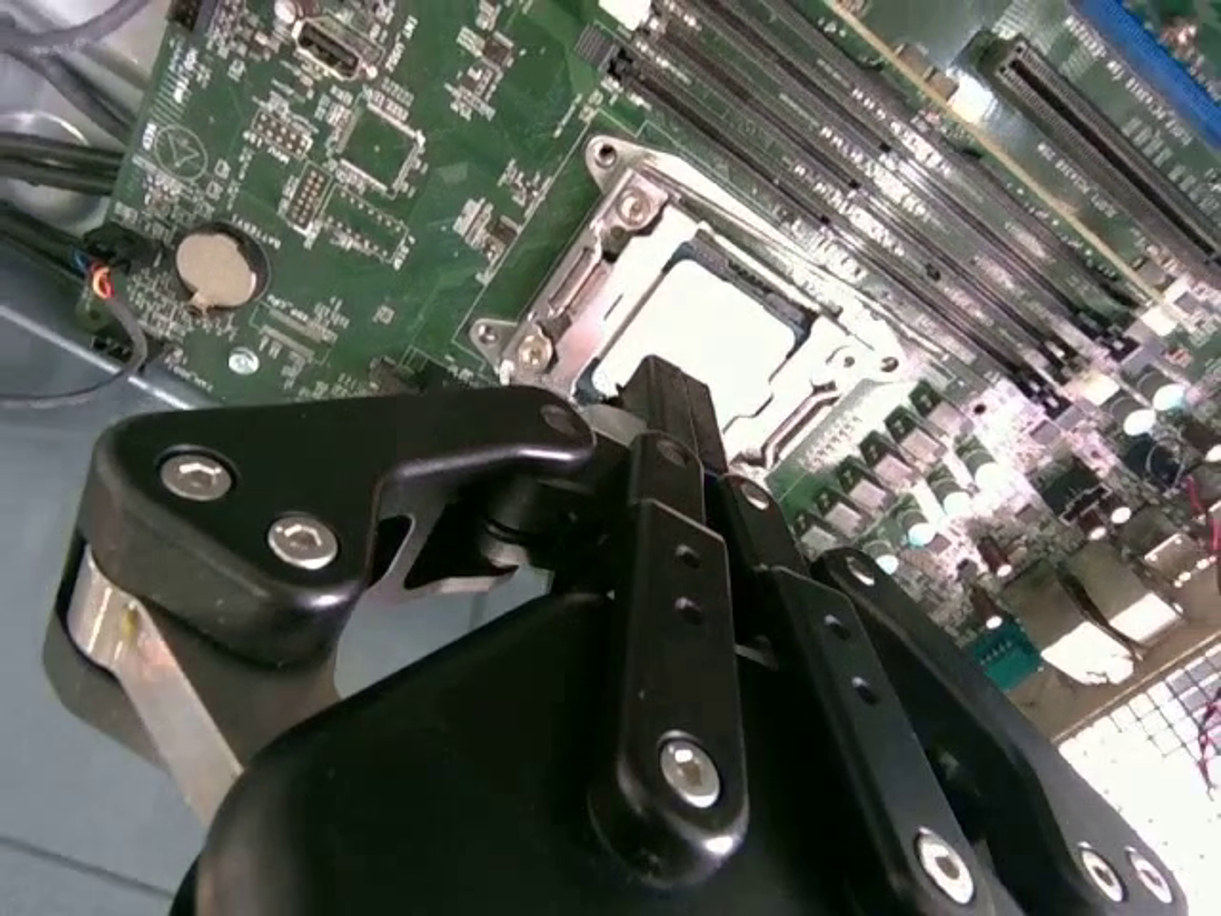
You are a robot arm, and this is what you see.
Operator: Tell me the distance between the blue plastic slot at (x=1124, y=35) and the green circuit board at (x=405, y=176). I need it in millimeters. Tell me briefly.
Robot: Roughly 162mm in a straight line.
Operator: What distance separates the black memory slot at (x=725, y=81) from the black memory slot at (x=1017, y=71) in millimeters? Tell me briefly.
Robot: Estimated: 63mm.
